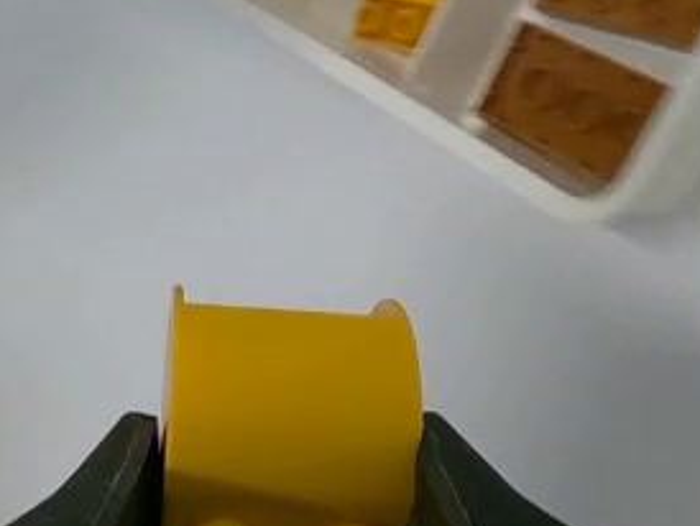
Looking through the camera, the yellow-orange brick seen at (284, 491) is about 12cm away.
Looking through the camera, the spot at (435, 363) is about 33cm away.
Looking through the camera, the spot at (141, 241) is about 43cm away.
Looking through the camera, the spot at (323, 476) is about 13cm away.
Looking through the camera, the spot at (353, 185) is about 36cm away.
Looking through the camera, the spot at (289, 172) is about 38cm away.
